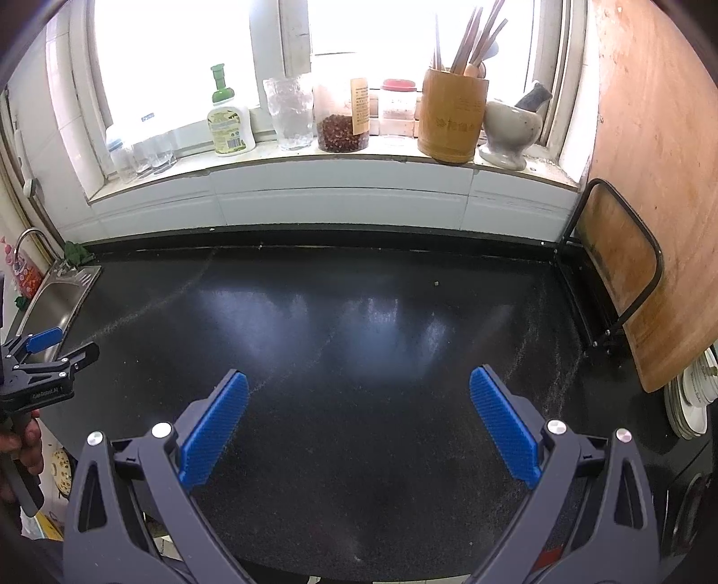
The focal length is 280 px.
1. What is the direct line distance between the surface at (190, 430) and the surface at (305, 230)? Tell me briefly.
I'd say 43.3 cm.
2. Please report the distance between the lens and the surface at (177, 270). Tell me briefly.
Close to 47.0 cm.
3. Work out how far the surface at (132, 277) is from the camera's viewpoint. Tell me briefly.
Somewhere near 46.1 cm.
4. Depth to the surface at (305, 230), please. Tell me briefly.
The depth is 46.9 cm.
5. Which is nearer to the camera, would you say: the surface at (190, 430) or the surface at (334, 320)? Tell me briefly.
The surface at (190, 430), I think.
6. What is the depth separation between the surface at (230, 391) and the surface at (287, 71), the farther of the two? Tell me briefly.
Close to 22.8 cm.
